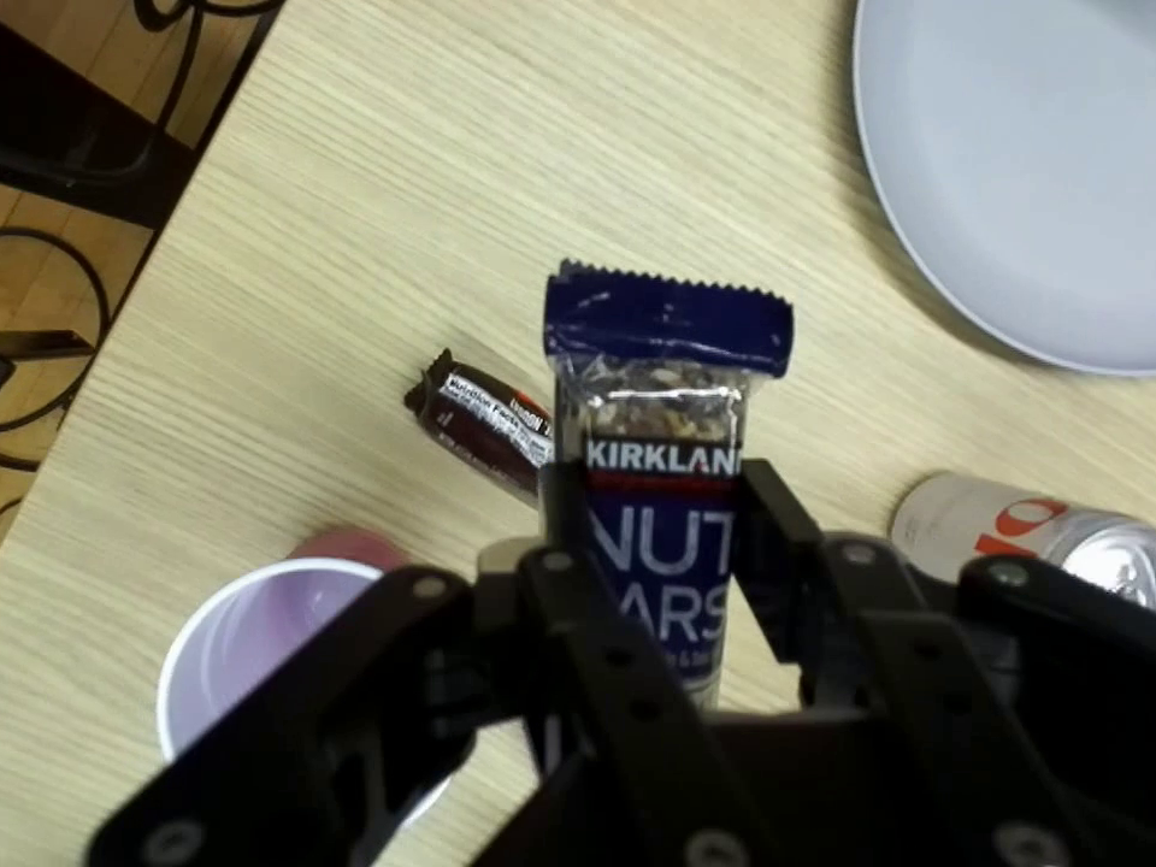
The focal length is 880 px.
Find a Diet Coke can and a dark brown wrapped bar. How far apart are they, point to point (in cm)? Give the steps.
Diet Coke can: at (984, 524), depth ~ 34.8 cm
Dark brown wrapped bar: at (481, 423), depth ~ 34.9 cm
Difference in the image plane ~ 20.2 cm
Depth difference = 34.9 - 34.8 = 0.1 cm
Straight-line distance = sqrt(difference in the image plane**2 + depth difference**2) = sqrt(20.2**2 + 0.1**2) = 20.2 cm
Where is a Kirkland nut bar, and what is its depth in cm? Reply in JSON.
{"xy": [670, 403], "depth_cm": 15.4}
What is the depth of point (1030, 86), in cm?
37.8
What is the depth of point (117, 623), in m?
0.375
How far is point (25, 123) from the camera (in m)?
0.454
